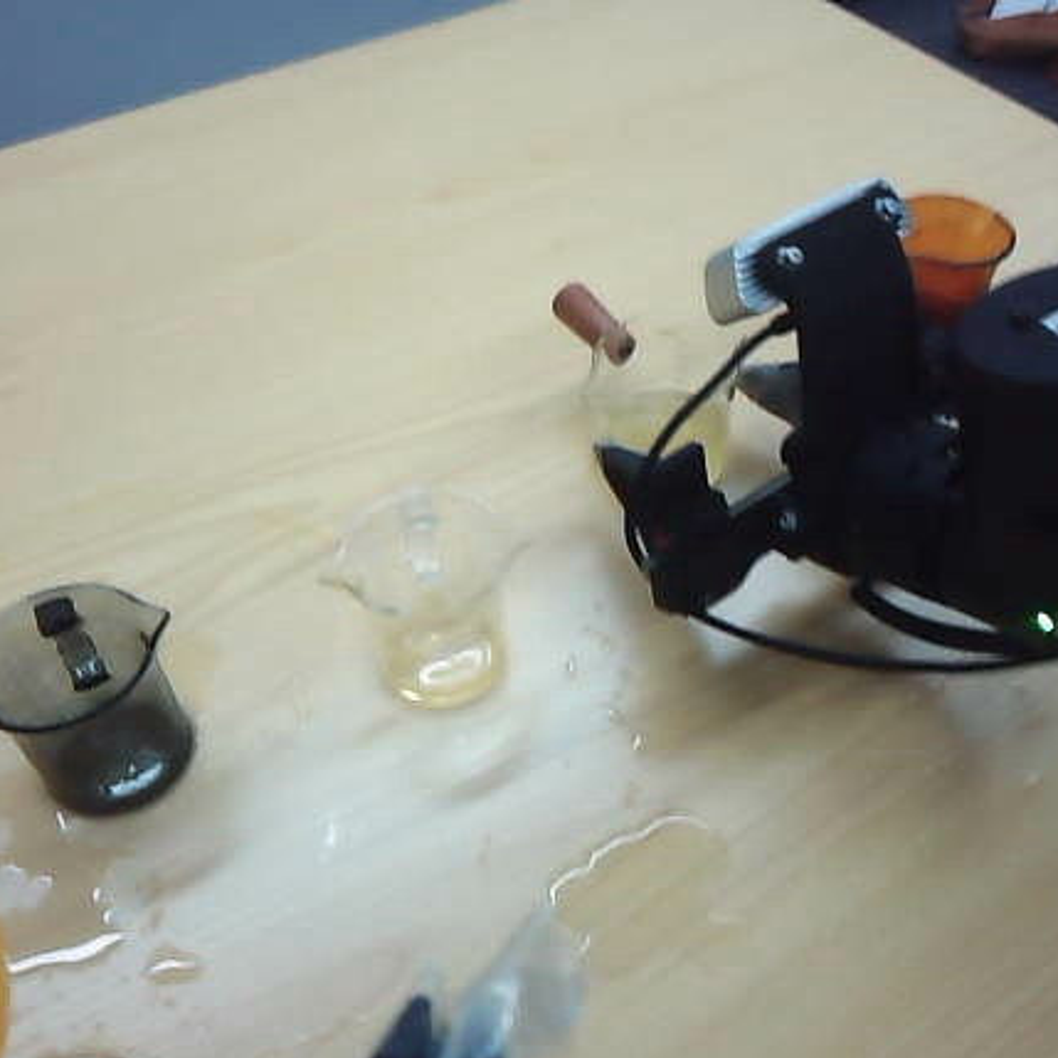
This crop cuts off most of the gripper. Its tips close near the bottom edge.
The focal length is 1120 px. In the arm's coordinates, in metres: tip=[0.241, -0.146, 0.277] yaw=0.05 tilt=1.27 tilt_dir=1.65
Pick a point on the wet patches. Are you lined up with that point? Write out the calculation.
Wet patches: pixel (617, 864)
Going straight down, the gripper lands: below the picture
Gap right in the picture: about 0.011 m
Gap up in the picture: about 0.156 m
Picture right, in the arm's axes = (cos(yaw), sin(yaw)) = (cos(0.05), sin(0.05)) = (0.999, 0.050)
Picture up, in the arm's axes = (-sin(yaw), cos(yaw)) = (-0.050, 0.999)
Move = gap right * picture right + gap up * picture up = 0.011 * (0.999, 0.050) + 0.156 * (-0.050, 0.999) = (0.003, 0.156) m
Target = tip + move = (0.241, -0.146) + (0.003, 0.156) = (0.244, 0.010) m
Length of the move = sqrt(0.003^2 + 0.156^2) = 0.156 m
Lined up (within 0.02 m)? 0.156 >= 0.02, so no
